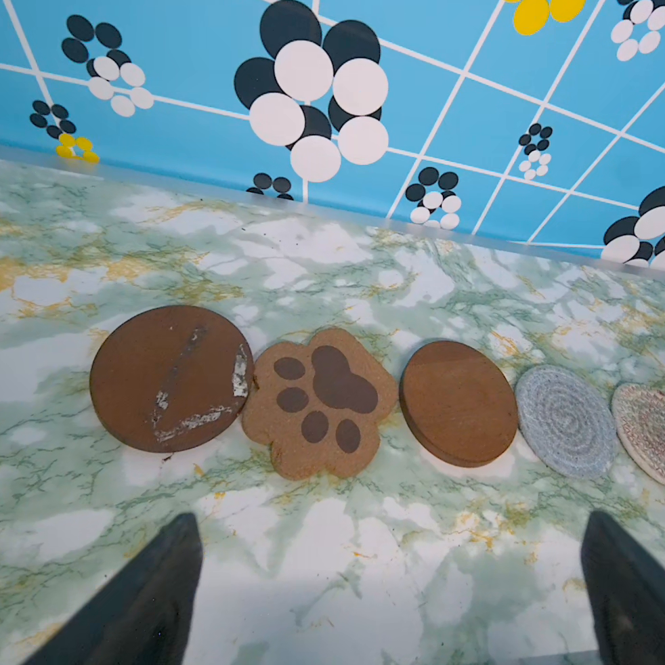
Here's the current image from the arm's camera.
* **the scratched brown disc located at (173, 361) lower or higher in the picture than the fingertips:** higher
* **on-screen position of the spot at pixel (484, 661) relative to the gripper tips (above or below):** below
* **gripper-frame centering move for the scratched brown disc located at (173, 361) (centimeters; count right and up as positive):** -16, -12
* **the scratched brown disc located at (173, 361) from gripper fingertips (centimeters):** 30
